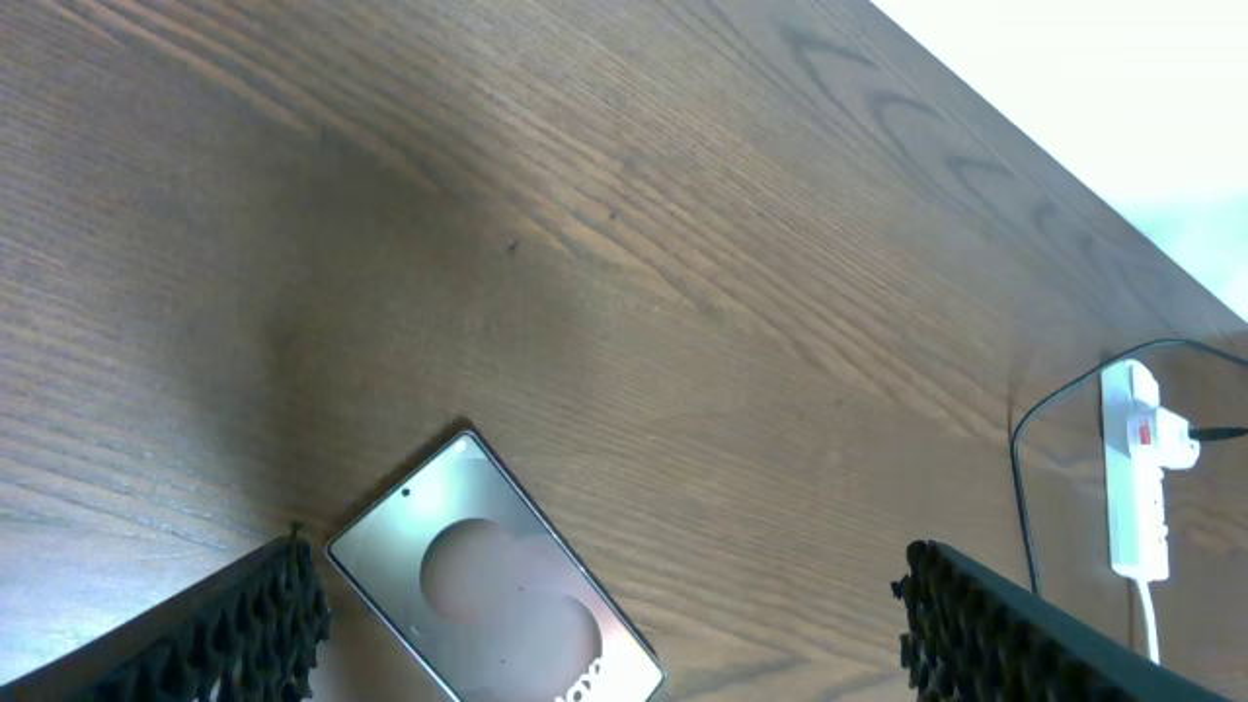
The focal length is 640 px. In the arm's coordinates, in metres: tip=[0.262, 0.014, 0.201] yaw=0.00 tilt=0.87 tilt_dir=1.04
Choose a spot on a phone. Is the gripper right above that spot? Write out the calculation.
Phone: at (465, 572)
Spot straight below the gripper: (371, 537)
Error right in the image ≈ 0.043 m
Error up in the image ≈ -0.015 m
Image right, in the arm's axes = (cos(yaw), sin(yaw)) = (cos(0.00), sin(0.00)) = (1.000, 0.000)
Image up, in the arm's axes = (-sin(yaw), cos(yaw)) = (0.000, 1.000)
Move = error right · image right + error up · image up = 0.043 · (1.000, 0.000) + (-0.015) · (0.000, 1.000) = (0.043, -0.015) m
Target = tip + move = (0.262, 0.014) + (0.043, -0.015) = (0.305, -0.001) m
Length of the move = √(0.043² + (-0.015)²) = 0.046 m
Lined up (within 0.02 m)? 0.046 ≥ 0.02, so no
